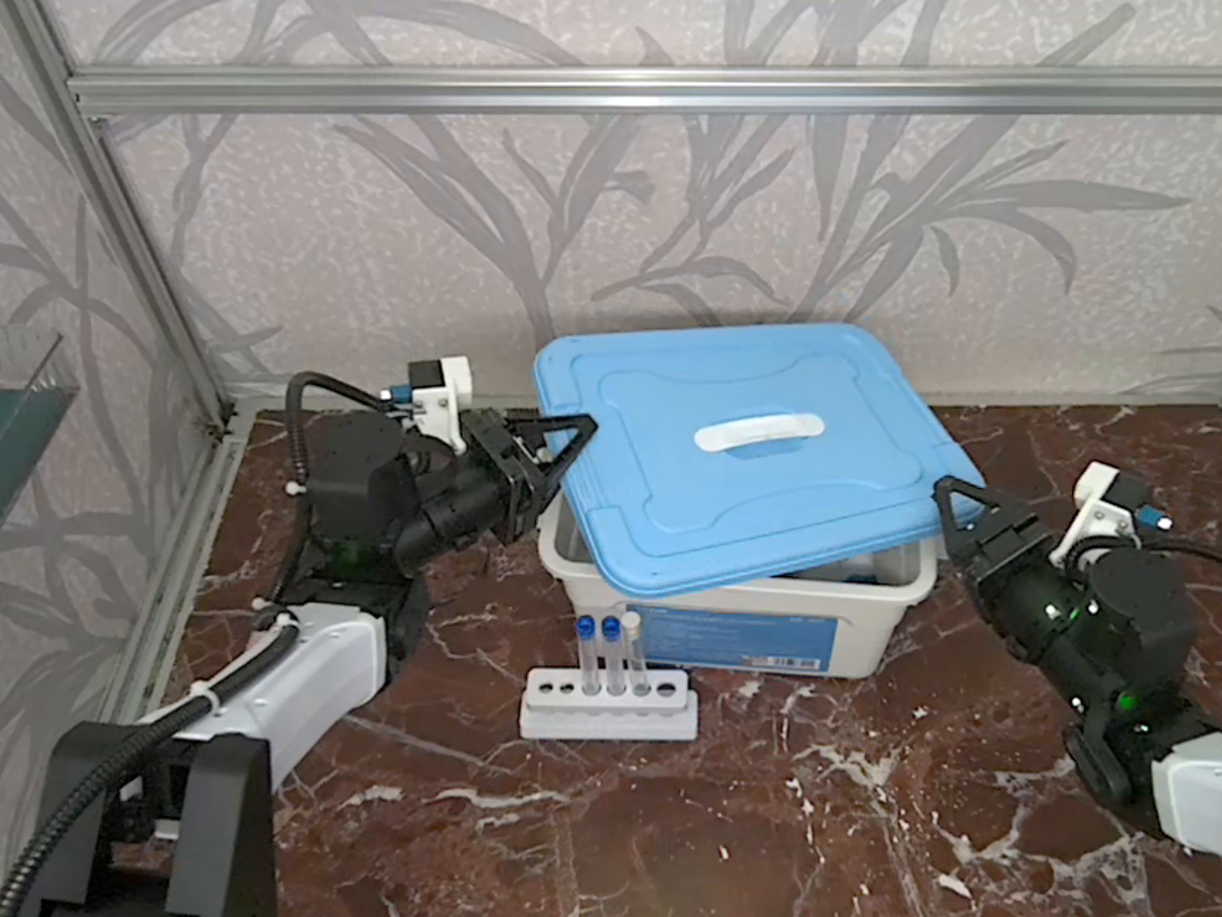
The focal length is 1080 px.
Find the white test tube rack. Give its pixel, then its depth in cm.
(561, 706), 96.7 cm
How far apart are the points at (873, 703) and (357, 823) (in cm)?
47.2
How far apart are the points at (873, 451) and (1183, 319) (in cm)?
53.8
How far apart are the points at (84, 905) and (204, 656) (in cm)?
60.3
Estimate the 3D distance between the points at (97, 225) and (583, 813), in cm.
73.5
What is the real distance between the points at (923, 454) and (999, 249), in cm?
35.5
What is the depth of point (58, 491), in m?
0.995
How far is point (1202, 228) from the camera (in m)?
1.127
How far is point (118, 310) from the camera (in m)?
1.101
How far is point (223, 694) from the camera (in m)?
0.547
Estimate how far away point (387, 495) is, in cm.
70.0
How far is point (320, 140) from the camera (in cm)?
103.0
